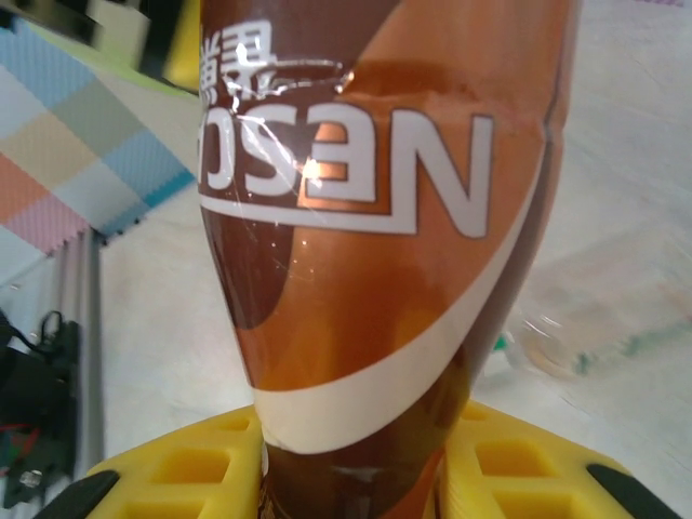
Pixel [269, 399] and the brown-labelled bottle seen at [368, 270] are 25 millimetres apart.
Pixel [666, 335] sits 254 millimetres from the camera.
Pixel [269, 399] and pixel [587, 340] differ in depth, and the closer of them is pixel [269, 399].
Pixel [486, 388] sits 278 millimetres from the camera.
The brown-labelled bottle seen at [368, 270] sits 51 millimetres from the camera.
